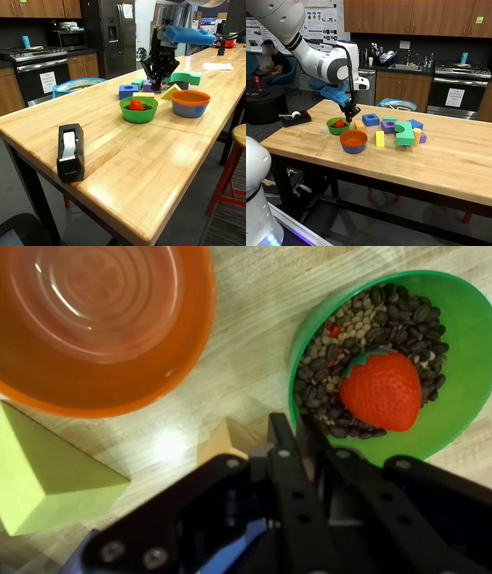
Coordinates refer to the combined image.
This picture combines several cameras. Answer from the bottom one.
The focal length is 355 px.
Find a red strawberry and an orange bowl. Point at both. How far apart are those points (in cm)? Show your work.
Red strawberry: at (382, 392), depth: about 19.7 cm
Orange bowl: at (113, 390), depth: about 19.2 cm
Difference in the image plane: about 14.7 cm
Depth difference = 19.7 - 19.2 = 0.5 cm
Total distance = sqrt(difference in the image plane^2 + depth difference^2) = sqrt(14.7^2 + 0.5^2) = 14.7 cm
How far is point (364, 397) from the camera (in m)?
0.203
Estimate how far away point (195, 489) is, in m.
0.105
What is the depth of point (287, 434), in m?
0.144
